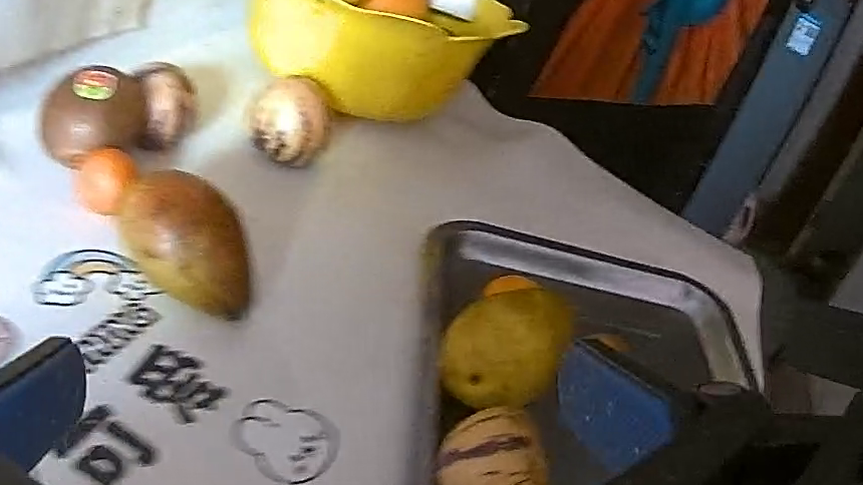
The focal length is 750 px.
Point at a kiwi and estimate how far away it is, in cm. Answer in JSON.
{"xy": [94, 109], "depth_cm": 37.1}
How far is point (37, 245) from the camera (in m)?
0.333
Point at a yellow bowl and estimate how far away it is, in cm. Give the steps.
Pixel: (378, 64)
Edge pixels: (249, 20), (478, 61)
Span in pixels = √((478 − 249)² + (61 − 20)²) = 233 px
Physical span ≈ 16.4 cm
Depth = focal length × physical span / span in pixels = 750 × 16.4 / 233 = 52.8 cm
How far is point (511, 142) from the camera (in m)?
0.594
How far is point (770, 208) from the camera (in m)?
2.204
